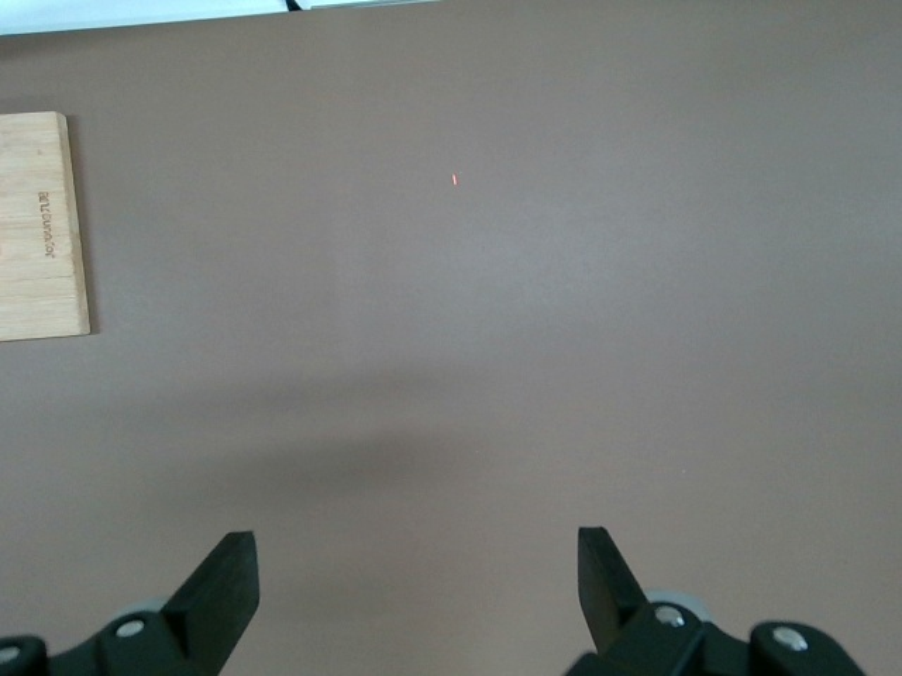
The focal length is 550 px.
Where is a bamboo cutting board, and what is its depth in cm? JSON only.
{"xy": [42, 271], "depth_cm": 57.9}
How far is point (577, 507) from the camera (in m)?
0.611
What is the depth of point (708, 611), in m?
0.618
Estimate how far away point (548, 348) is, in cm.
60.1
